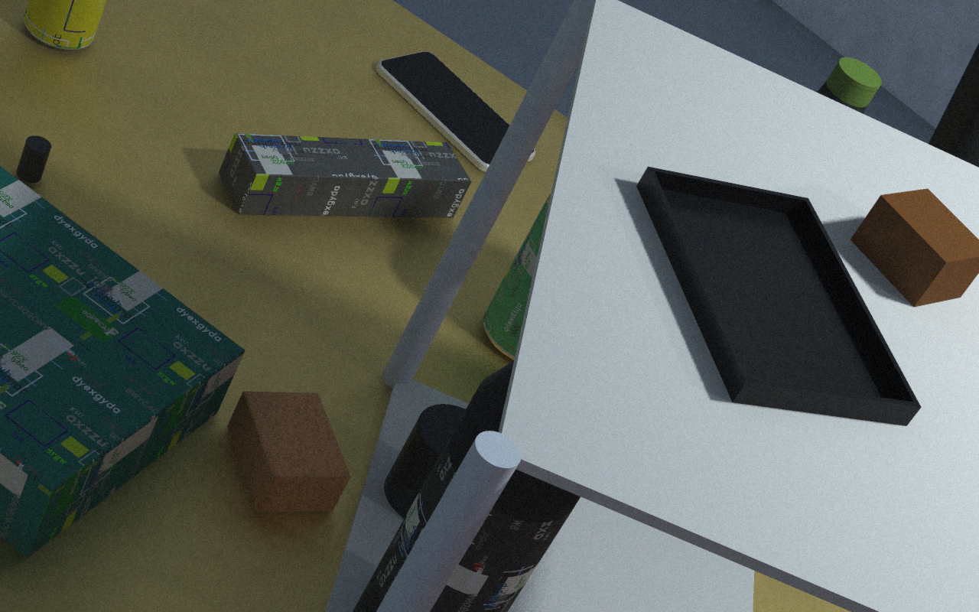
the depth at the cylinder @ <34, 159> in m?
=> 1.22
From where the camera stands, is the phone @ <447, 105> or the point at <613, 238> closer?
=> point at <613, 238>
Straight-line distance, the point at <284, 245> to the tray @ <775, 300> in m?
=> 0.51
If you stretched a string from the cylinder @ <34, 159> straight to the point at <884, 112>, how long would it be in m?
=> 3.05
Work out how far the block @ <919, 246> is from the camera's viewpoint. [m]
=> 0.92
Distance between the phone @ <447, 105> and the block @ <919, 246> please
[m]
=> 0.65
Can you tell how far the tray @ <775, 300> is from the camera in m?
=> 0.88
